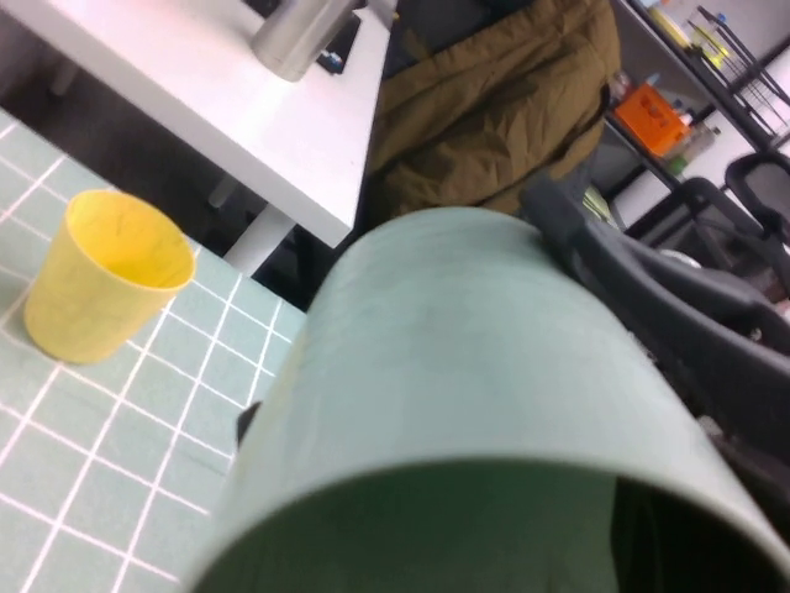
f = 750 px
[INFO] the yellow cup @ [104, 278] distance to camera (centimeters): 39.2
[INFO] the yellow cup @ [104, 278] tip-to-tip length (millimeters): 102
